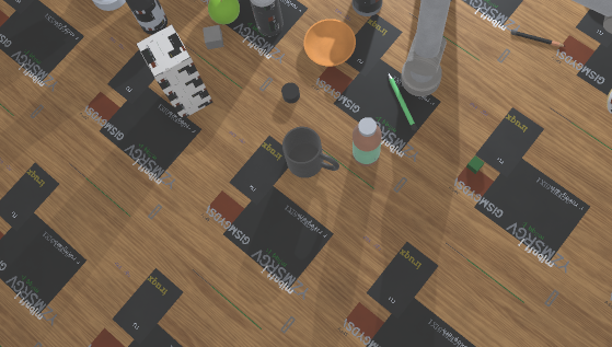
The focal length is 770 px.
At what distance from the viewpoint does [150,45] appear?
1.29 metres

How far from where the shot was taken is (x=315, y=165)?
1.39m

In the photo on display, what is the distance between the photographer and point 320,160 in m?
1.39

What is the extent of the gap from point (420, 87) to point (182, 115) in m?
0.46

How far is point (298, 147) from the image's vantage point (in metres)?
1.45

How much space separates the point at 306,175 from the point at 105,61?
1.554ft

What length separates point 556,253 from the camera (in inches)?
54.11

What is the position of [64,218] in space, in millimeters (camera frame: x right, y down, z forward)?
(-457, 85, 1446)

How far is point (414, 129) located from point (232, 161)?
1.135 ft

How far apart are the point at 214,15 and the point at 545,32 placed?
2.104 feet

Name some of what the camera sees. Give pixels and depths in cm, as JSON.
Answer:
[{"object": "bottle", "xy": [143, 3], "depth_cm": 141.8}, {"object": "cap", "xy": [290, 92], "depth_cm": 145.9}]

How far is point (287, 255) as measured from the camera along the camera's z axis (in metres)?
1.40

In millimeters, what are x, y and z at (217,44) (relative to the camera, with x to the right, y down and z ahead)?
(-175, -254, 1504)

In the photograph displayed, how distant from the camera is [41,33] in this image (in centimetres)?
155.3

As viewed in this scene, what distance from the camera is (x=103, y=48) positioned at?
1535 millimetres
